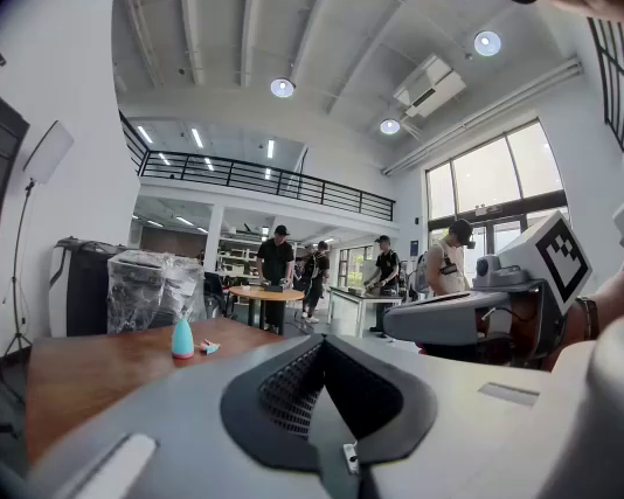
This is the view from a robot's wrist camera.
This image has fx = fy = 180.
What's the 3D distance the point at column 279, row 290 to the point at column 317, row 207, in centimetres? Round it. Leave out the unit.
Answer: 275
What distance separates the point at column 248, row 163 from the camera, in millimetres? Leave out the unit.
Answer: 4168
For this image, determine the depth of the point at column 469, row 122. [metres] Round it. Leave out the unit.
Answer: 2.39
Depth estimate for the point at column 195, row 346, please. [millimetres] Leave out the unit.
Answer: 595
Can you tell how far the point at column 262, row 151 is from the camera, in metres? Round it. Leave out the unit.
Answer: 4.93
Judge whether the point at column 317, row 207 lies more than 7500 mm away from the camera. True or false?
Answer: False
